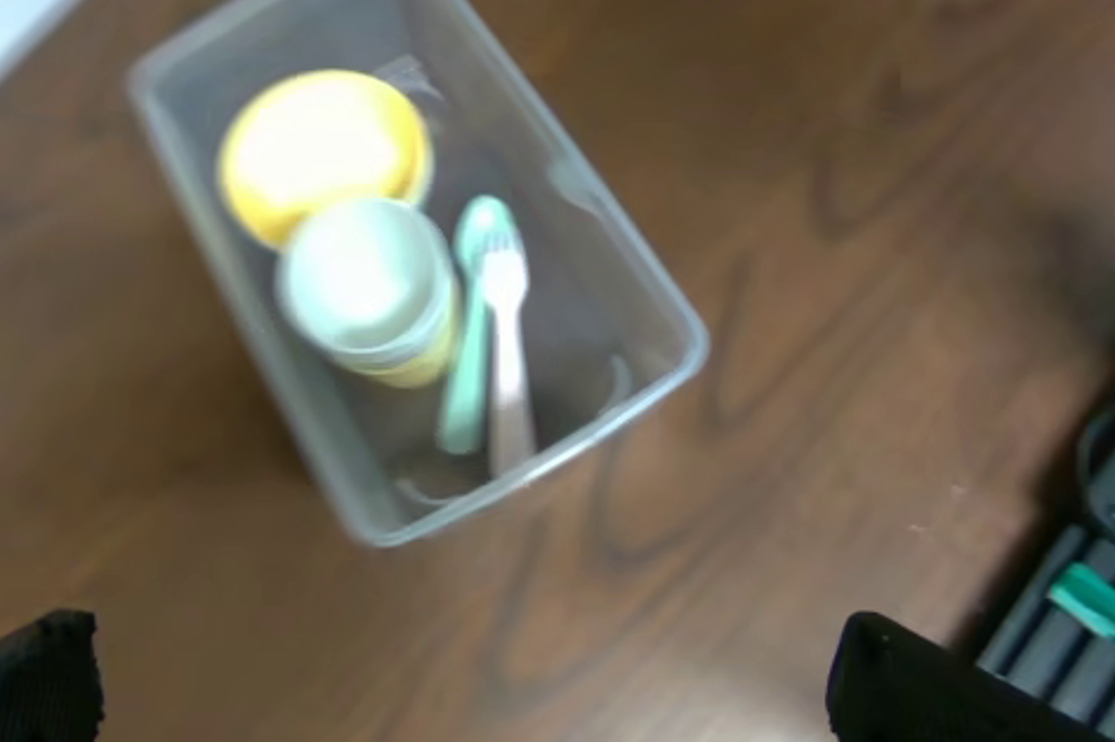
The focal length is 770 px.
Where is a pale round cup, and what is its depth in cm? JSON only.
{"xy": [366, 286], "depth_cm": 35.6}
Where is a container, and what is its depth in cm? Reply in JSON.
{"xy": [366, 15], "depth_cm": 47.3}
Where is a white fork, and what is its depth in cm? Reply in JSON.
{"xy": [498, 260], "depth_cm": 45.8}
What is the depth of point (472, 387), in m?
0.442
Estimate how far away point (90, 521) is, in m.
0.466
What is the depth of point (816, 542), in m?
0.407
